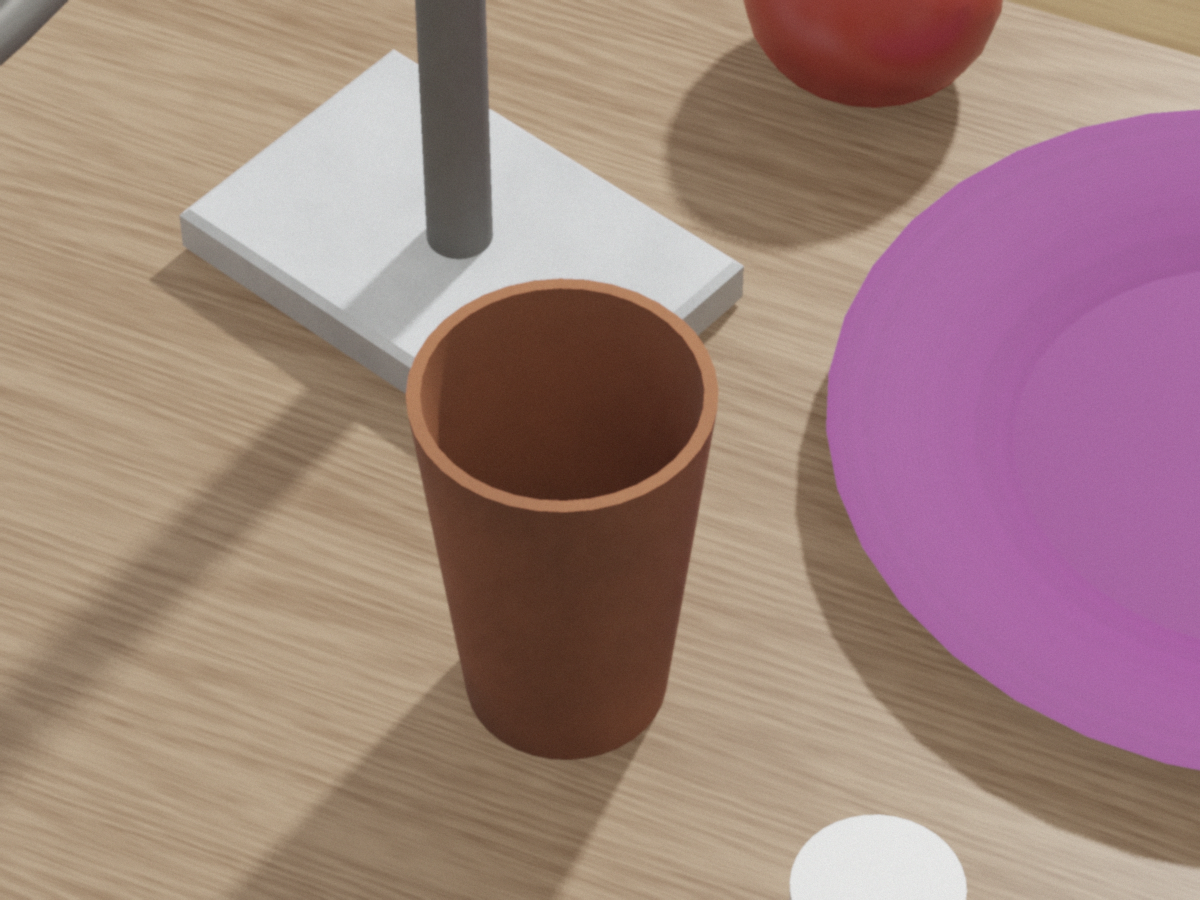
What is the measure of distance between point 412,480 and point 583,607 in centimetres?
11.7

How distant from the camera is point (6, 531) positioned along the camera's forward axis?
1003mm

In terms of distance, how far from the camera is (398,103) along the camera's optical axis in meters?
1.076

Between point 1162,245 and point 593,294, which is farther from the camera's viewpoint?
point 1162,245

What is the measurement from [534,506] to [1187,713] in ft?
0.559

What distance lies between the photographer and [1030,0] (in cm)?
235.1

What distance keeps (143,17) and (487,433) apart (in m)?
0.232

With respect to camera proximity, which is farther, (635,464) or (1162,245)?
(1162,245)

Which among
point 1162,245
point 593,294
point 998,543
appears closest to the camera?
point 593,294

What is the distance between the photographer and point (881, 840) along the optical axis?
0.909 m

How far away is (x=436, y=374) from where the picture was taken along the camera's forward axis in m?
0.911

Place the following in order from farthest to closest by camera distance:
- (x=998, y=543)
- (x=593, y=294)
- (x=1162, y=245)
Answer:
(x=1162, y=245), (x=998, y=543), (x=593, y=294)

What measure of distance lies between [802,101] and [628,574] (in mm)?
233

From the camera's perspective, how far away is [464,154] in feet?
3.324

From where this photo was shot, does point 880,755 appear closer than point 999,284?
Yes

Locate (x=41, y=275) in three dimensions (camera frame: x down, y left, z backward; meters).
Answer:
(-0.044, 0.140, -1.058)

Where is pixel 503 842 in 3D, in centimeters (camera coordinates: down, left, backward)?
(8.8, 2.2, -94.4)

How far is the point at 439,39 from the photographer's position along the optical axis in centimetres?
98.5

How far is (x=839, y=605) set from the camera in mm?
988

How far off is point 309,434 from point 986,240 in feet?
0.574

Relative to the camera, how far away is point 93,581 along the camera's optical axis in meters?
0.993

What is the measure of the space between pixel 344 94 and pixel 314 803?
21.3cm

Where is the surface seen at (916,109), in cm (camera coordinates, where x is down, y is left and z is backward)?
(-8.8, -8.2, -109.6)
